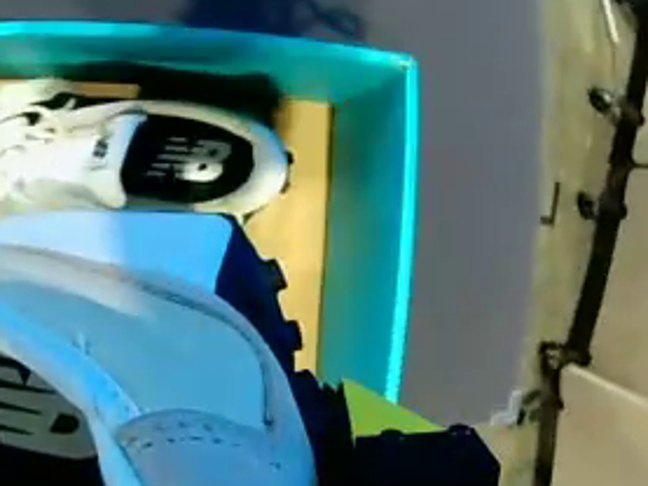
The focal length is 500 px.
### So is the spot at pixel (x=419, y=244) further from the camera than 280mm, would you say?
Yes

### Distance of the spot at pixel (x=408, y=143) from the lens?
284mm.

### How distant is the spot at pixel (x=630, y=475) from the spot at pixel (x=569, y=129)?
It's about 1110mm.

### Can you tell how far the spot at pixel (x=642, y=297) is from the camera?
Roughly 1272mm.

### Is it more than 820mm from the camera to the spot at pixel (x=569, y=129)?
Yes

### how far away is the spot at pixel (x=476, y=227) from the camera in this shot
Somewhere near 470mm.

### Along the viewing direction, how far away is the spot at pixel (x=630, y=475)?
Its depth is about 1135mm.

